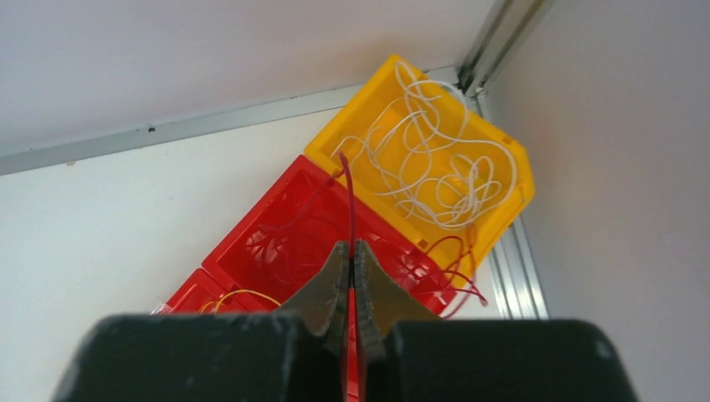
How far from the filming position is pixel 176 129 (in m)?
0.394

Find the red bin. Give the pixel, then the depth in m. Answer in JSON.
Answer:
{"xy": [251, 251], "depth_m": 0.320}

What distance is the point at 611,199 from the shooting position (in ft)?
0.895

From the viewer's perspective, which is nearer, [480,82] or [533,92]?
[533,92]

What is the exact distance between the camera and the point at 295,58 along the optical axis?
1.100 feet

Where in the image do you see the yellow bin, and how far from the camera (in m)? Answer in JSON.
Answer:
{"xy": [502, 159], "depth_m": 0.315}

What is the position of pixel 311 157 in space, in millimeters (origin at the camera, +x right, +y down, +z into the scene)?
(-37, -39, 297)

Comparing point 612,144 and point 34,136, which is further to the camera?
point 34,136

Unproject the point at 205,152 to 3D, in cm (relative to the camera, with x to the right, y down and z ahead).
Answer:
(-16.0, -5.6, 38.5)

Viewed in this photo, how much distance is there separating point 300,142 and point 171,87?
13.2cm

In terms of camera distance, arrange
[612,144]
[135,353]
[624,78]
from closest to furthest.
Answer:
[135,353], [624,78], [612,144]

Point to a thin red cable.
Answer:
[352, 206]

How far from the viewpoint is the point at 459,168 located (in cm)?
35.9

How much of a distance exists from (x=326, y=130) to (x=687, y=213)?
0.821 ft

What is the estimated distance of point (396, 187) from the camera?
14.51 inches

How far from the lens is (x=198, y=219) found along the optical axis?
1.217 feet

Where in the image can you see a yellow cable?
(244, 291)

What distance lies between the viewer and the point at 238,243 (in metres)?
0.290

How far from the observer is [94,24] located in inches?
9.73

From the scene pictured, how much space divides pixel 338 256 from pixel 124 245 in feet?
1.111

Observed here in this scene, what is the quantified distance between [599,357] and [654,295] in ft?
0.971

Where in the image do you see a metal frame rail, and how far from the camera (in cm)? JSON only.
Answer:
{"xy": [491, 33], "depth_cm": 34.5}
